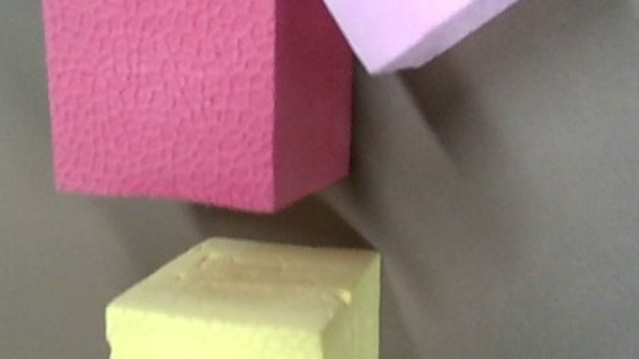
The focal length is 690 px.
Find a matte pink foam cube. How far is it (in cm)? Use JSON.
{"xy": [200, 59], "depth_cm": 15.4}
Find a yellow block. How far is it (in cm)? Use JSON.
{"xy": [245, 347], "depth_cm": 16.7}
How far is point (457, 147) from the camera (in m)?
0.203
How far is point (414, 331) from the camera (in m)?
0.222
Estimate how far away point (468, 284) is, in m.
0.213
